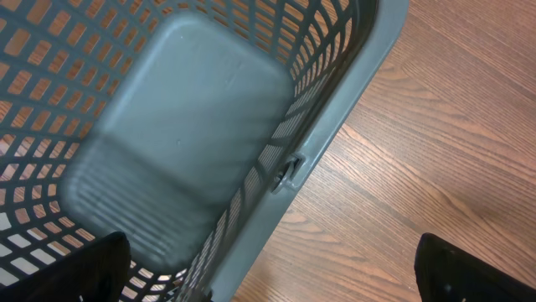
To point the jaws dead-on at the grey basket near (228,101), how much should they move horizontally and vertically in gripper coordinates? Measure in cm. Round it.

6 cm to the left, 4 cm down

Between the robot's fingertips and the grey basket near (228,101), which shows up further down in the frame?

The robot's fingertips

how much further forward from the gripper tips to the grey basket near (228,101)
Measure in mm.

Approx. 338 mm

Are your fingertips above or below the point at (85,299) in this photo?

Above

